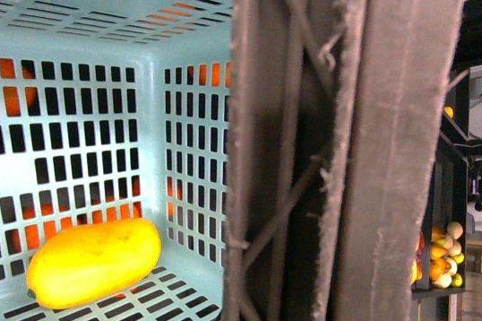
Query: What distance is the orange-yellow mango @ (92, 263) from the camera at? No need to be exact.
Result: Around 26 cm.
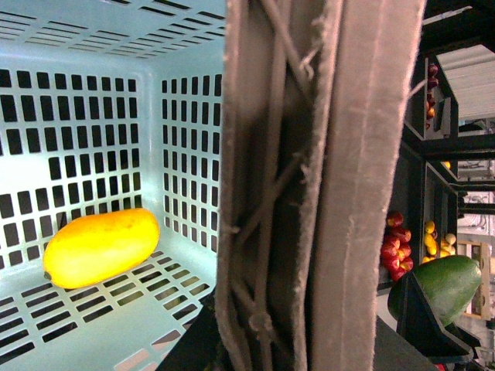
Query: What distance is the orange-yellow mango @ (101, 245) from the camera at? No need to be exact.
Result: Around 28 cm.
